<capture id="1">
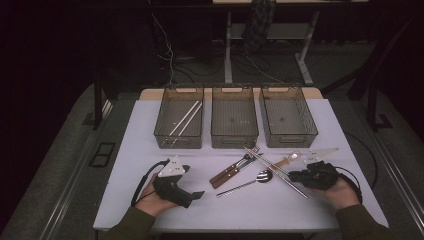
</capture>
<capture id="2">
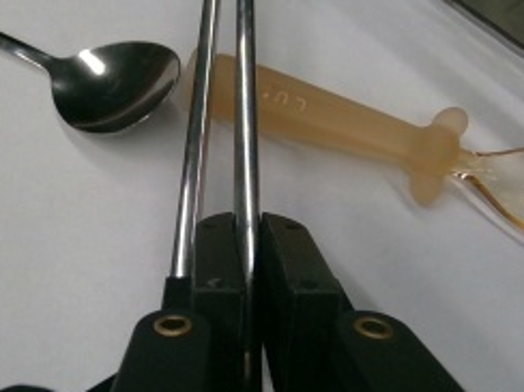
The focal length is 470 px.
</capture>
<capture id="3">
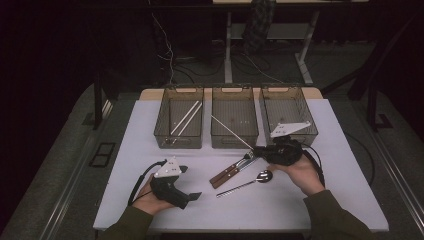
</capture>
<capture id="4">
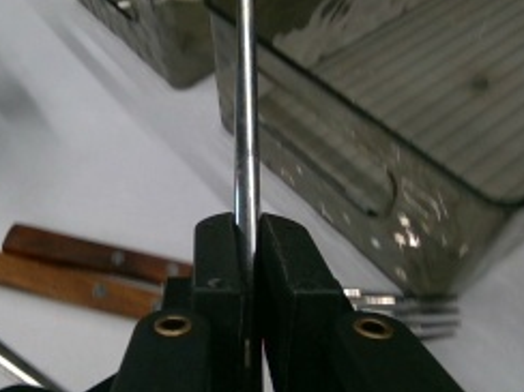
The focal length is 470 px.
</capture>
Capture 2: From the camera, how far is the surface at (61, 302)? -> 118 millimeters
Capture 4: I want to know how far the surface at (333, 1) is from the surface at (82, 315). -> 216 millimeters
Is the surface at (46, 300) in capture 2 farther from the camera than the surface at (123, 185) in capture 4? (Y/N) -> N
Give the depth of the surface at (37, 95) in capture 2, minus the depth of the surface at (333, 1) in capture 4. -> -126 millimeters
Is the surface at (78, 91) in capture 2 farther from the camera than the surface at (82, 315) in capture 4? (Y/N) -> N
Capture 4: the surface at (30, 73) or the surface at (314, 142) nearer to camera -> the surface at (314, 142)
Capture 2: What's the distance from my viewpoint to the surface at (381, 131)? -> 137 millimeters
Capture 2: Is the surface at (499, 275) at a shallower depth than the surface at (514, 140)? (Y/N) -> Y
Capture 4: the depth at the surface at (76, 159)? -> 255 millimeters
